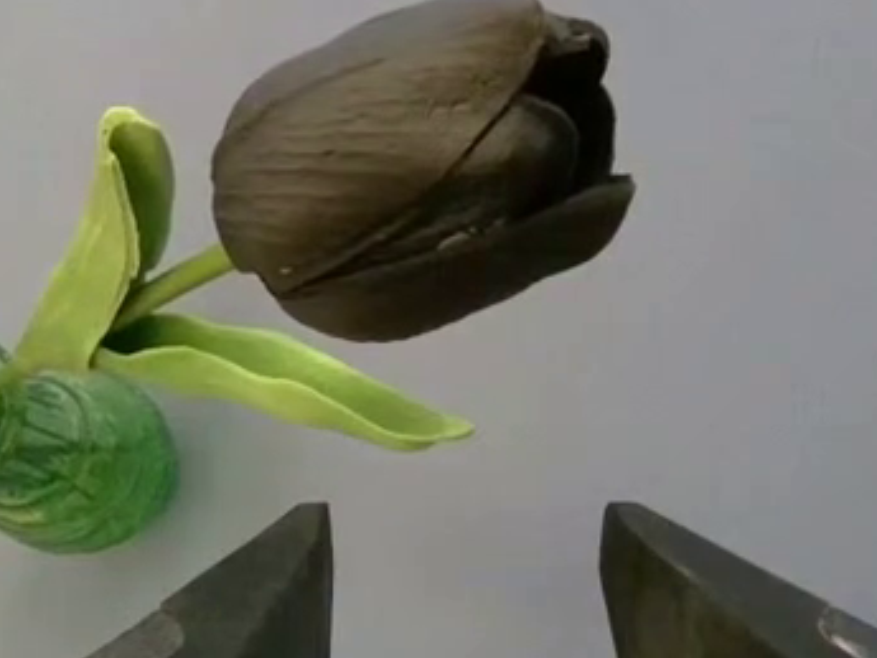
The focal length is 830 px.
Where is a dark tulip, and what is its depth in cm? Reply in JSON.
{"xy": [423, 168], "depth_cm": 7.7}
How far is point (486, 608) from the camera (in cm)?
33.9
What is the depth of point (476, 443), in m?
0.357
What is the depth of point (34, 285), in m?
0.383
